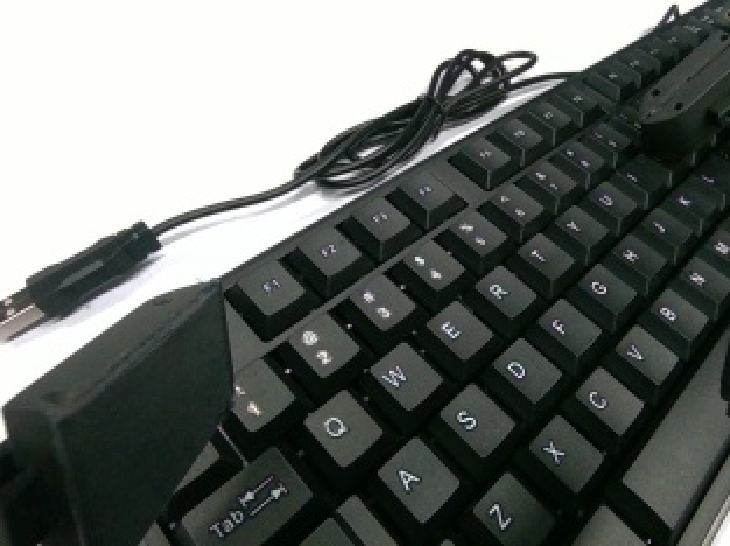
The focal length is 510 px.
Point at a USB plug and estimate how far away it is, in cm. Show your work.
Location: (68, 283)
Edges: (61, 262), (82, 301)
Apparent span = √((82 - 61)² + (301 - 262)²) = 44 px
Real span ≈ 1.2 cm
Distance = focal length × real span / apparent span = 510 × 1.2 / 44 = 13.9 cm
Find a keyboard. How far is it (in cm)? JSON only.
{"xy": [481, 327], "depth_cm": 13.1}
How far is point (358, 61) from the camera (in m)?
0.241
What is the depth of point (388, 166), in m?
0.184
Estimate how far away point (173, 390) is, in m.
0.072
